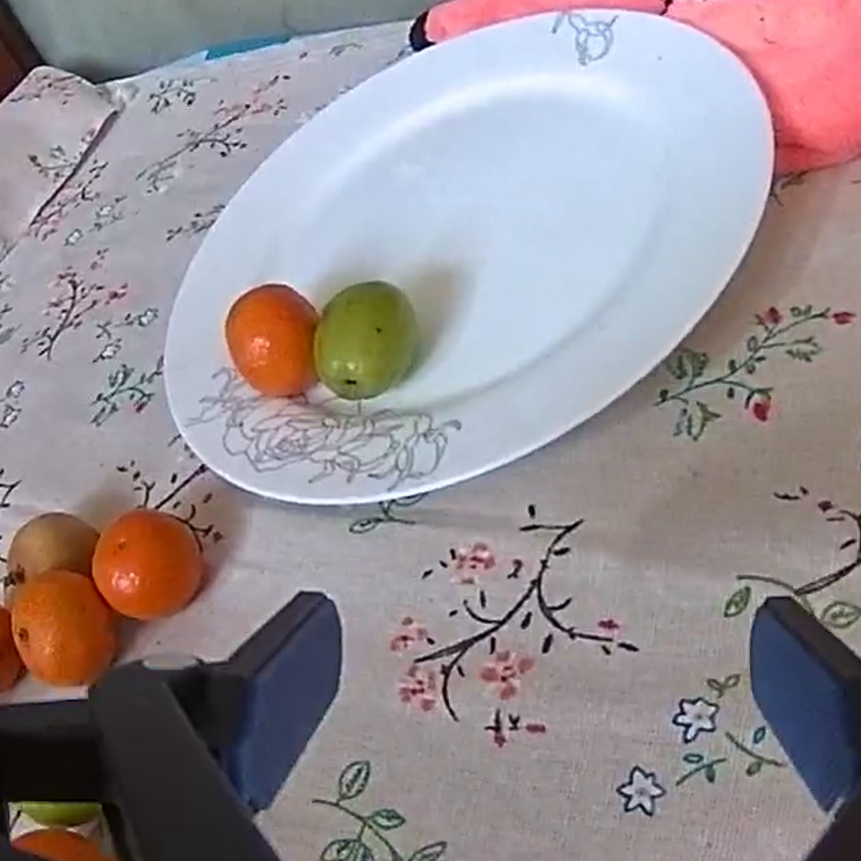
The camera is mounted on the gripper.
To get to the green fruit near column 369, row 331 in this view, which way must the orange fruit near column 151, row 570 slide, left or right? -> right
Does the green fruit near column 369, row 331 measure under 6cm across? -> yep
